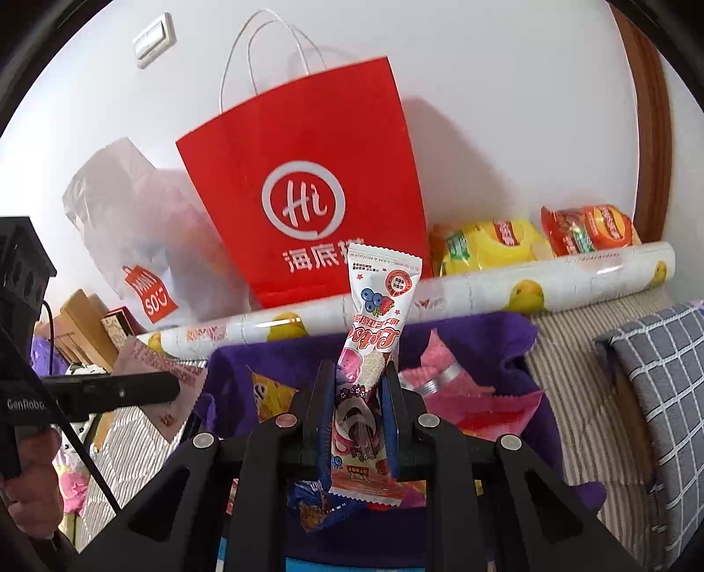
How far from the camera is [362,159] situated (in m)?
0.216

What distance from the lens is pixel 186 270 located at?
0.961 ft

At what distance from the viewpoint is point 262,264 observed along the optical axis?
1.004 feet

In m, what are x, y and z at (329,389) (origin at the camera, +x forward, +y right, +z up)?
(0.098, -0.010, -0.034)

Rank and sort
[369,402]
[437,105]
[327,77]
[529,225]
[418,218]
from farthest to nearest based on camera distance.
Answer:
[529,225], [437,105], [418,218], [327,77], [369,402]

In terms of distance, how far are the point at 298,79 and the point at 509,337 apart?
0.289m

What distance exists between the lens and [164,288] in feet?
0.979

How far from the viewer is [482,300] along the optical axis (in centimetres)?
23.9

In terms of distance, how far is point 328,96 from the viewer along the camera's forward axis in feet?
0.590

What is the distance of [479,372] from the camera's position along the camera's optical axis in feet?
0.694

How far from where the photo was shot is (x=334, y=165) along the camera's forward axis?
0.726 ft

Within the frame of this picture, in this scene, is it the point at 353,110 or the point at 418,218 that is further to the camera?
the point at 418,218

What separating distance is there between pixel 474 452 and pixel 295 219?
0.830ft

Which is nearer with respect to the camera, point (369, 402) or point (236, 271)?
point (369, 402)

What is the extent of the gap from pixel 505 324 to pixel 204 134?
0.342 meters

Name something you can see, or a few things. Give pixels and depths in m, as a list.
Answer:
- red bag (308,185): 0.235 m
- cone-shaped snack (374,348): 0.113 m

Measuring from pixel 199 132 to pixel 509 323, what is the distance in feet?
1.153

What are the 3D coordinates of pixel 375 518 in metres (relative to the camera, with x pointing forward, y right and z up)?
(0.152, 0.013, -0.162)
